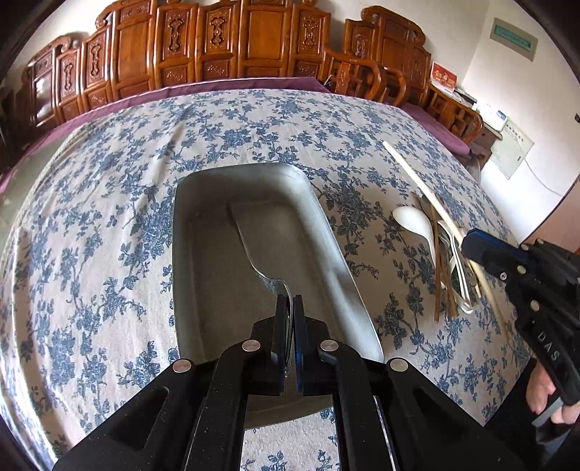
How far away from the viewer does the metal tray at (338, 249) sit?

Roughly 6.4 in.

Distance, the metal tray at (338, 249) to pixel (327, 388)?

Roughly 4.4 in.

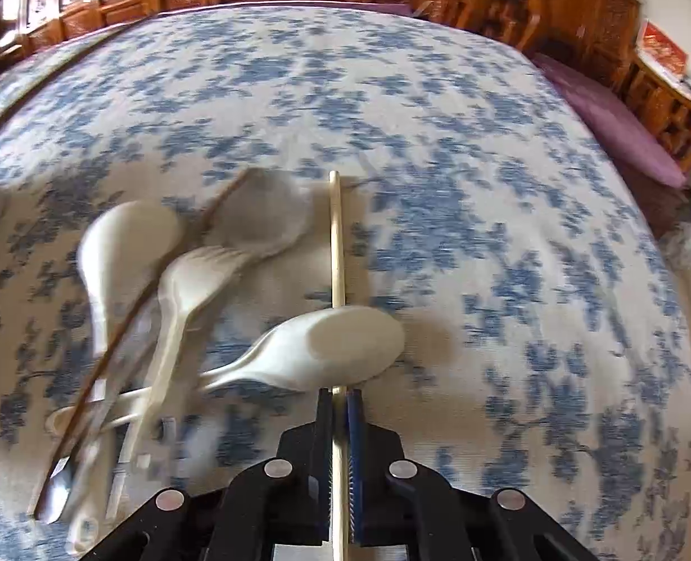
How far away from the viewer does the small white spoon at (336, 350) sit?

Roughly 4.7 in.

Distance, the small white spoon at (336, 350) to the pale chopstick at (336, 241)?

Roughly 2.4 in.

